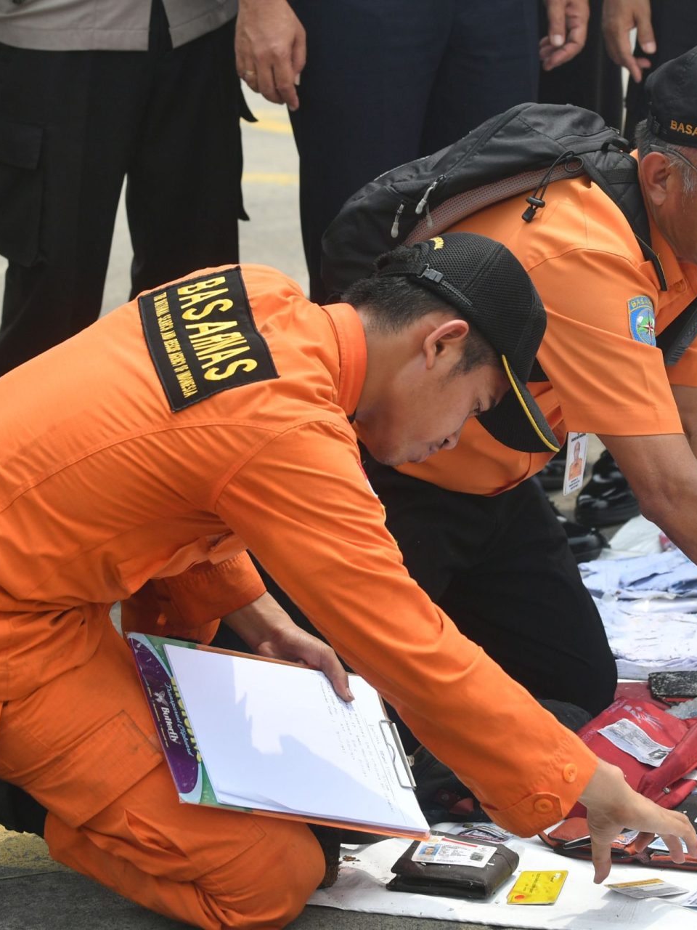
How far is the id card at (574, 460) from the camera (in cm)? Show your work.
Opposite edges: (578, 433), (573, 494)
True size ~ 11.4 cm
Size in the image = sqrt((578 - 573)**2 + (494 - 433)**2) = 61 px
Focal length ~ 3090 px
Depth = focal length * true size / size in the image = 3090 * 11.4 / 61 = 577.5 cm
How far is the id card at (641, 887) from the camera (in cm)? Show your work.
Opposite edges: (609, 891), (685, 888)
True size ~ 11.2 cm
Size in the image = sqrt((685 - 609)**2 + (891 - 888)**2) = 76 px
Depth = focal length * true size / size in the image = 3090 * 11.2 / 76 = 455.4 cm
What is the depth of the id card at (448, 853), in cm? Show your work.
Opposite edges: (415, 848), (494, 853)
True size ~ 12.0 cm
Size in the image = sqrt((494 - 415)**2 + (853 - 848)**2) = 79 px
Depth = focal length * true size / size in the image = 3090 * 12.0 / 79 = 469.4 cm
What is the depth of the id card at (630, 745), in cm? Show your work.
Opposite edges: (605, 725), (661, 764)
True size ~ 11.5 cm
Size in the image = sqrt((661 - 605)**2 + (764 - 725)**2) = 68 px
Depth = focal length * true size / size in the image = 3090 * 11.5 / 68 = 522.6 cm
